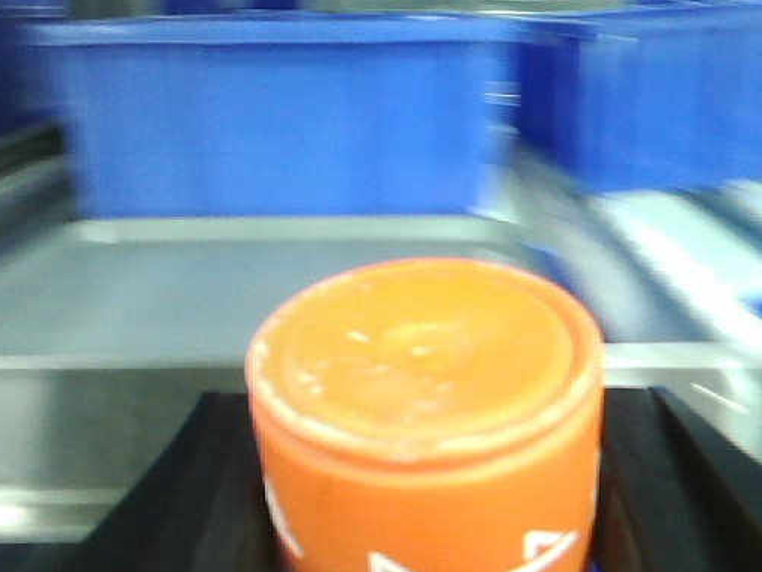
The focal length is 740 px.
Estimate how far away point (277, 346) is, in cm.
9.4
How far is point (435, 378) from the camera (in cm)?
8.7
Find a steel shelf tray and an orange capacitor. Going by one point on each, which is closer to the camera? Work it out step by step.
Steel shelf tray: at (170, 291), depth: about 50.5 cm
Orange capacitor: at (425, 413), depth: about 8.1 cm
Comparison: 8.1 < 50.5
Answer: orange capacitor
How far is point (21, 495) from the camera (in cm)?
36.4
